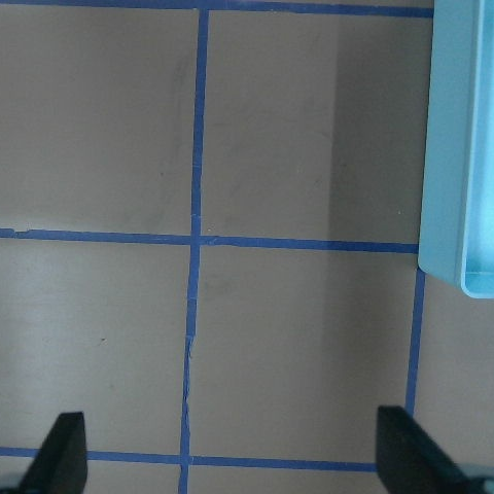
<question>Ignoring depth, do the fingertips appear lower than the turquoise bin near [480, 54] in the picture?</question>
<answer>Yes.</answer>
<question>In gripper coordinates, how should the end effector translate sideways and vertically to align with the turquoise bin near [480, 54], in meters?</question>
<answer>To line the gripper up with the turquoise bin near [480, 54] in its own frame, it should move 0.224 meters to the right and 0.196 meters up.</answer>
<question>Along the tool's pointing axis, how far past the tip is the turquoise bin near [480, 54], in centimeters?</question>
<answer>24.8 centimeters forward.</answer>
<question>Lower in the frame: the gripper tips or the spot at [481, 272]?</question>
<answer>The gripper tips are lower in the frame.</answer>
